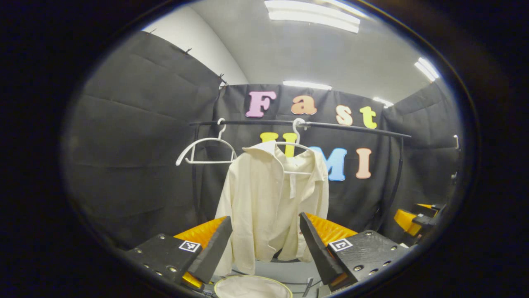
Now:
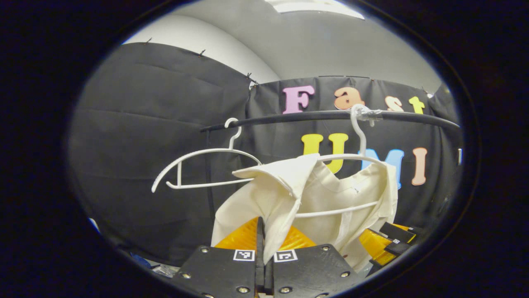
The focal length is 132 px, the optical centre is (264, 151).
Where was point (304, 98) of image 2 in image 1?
[266, 102]
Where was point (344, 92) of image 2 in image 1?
[301, 100]
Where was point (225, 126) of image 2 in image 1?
[218, 123]
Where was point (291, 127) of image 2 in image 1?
[252, 127]
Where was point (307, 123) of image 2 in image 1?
[265, 125]
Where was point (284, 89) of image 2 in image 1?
[250, 92]
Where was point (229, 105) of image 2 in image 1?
[201, 103]
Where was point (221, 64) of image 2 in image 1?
[200, 63]
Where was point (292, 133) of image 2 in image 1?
[253, 131]
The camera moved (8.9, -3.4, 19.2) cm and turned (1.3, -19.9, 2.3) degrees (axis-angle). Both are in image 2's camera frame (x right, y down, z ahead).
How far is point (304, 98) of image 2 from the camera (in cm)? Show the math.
In image 1: (266, 102)
Lens distortion: too large to triangulate
Depth by eye ≈ 100.6 cm
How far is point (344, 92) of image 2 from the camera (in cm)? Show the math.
In image 1: (301, 100)
Lens distortion: too large to triangulate
Depth by eye ≈ 80.0 cm
